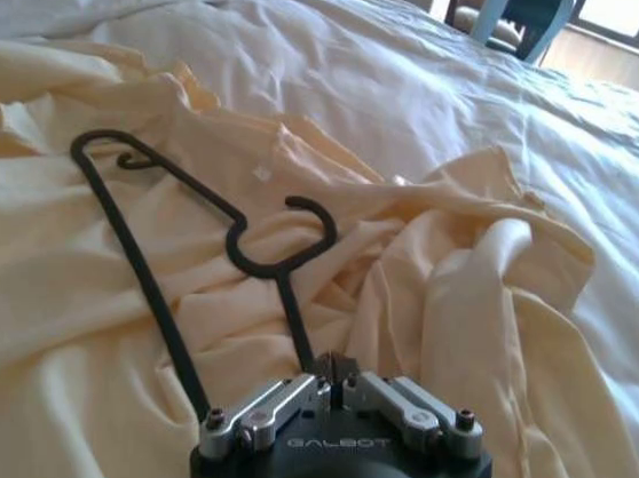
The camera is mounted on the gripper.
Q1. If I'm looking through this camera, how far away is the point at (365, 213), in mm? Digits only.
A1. 328

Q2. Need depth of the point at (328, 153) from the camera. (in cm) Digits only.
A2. 42.1

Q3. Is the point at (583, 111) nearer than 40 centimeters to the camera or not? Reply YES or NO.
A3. NO

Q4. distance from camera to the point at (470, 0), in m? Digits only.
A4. 3.026

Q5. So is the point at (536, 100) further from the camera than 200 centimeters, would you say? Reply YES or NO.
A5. NO

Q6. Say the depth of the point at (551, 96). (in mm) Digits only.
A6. 910

